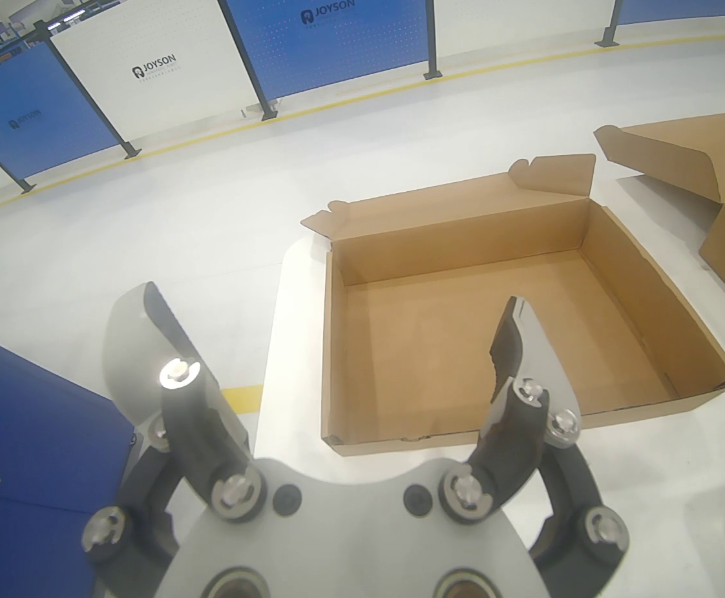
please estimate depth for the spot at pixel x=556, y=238 0.377 m
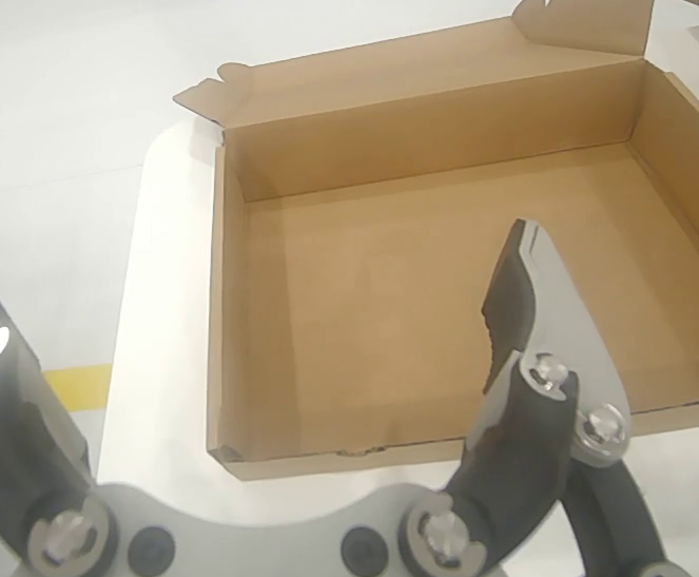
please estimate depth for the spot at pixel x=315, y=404 0.323 m
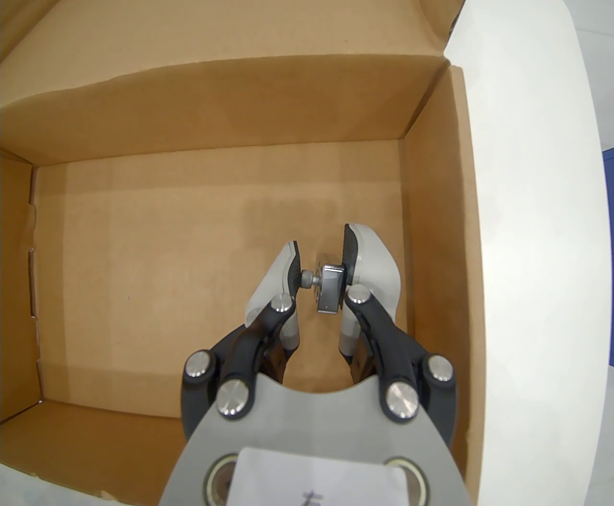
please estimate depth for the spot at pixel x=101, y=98 0.112 m
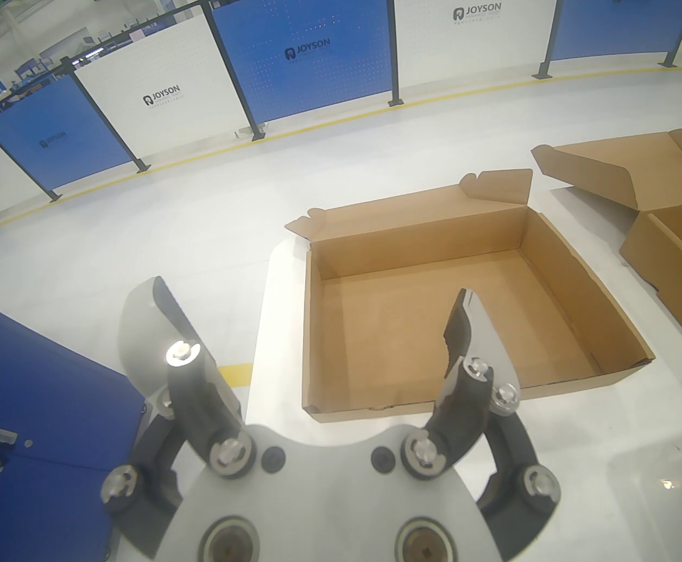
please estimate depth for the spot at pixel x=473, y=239 0.383 m
